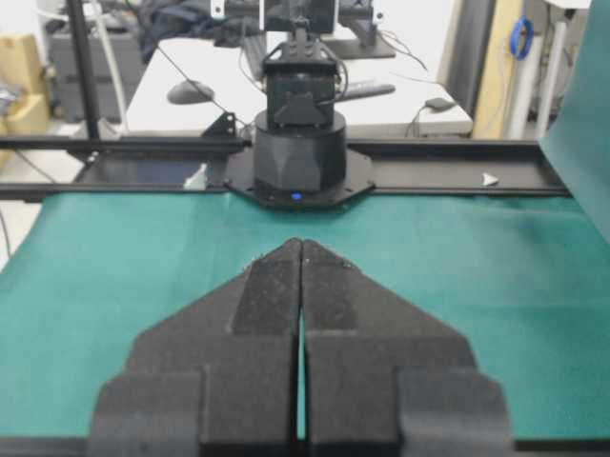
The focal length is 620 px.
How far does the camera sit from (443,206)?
796mm

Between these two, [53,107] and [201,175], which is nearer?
[201,175]

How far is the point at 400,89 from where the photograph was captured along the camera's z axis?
1.324 m

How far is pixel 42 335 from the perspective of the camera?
56.8 centimetres

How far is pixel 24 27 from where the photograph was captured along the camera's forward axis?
3.202m

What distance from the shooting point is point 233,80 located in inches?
51.50

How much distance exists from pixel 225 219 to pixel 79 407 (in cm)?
31.7

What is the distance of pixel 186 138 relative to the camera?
3.029 feet

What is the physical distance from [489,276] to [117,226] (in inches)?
16.93

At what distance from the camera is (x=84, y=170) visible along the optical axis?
863 millimetres

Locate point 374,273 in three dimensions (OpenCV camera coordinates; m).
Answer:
(0.078, 0.039, 0.664)

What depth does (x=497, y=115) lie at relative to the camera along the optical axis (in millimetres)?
2133

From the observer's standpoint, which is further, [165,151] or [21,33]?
[21,33]

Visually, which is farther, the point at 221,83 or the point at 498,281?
the point at 221,83

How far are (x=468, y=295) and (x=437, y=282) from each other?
3.6 centimetres

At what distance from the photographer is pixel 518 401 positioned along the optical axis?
511 mm

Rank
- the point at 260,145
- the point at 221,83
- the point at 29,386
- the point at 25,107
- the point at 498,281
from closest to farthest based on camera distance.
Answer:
the point at 29,386 < the point at 498,281 < the point at 260,145 < the point at 221,83 < the point at 25,107

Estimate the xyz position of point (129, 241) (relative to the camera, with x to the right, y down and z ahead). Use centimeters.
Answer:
(-19.7, 0.4, 70.8)

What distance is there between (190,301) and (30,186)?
33.0 cm

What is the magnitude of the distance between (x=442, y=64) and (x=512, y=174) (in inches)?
52.24

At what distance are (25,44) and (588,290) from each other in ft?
10.462

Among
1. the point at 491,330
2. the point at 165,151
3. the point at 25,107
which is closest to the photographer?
the point at 491,330

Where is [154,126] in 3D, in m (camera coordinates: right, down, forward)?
(-0.262, -0.200, 1.110)
